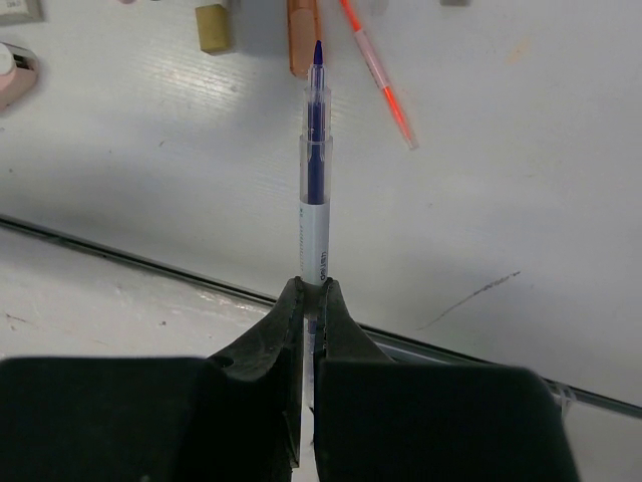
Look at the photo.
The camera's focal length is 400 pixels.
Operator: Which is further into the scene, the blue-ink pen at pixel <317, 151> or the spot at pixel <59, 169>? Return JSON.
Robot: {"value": "spot at pixel <59, 169>"}
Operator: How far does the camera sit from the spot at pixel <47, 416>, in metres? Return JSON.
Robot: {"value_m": 0.031}
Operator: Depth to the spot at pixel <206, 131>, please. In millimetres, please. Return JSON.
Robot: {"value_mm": 344}
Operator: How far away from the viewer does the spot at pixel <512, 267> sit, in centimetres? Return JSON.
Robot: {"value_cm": 33.1}
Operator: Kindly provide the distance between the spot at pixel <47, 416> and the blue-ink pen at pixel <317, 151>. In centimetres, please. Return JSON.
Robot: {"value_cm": 9.5}
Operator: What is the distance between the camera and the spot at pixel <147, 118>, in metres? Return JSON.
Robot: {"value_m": 0.349}
